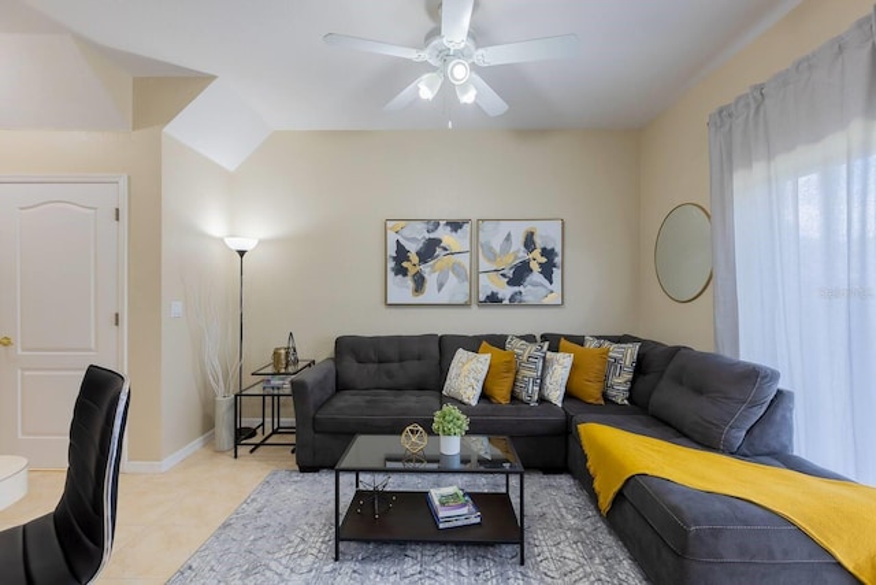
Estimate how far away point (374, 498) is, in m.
2.155
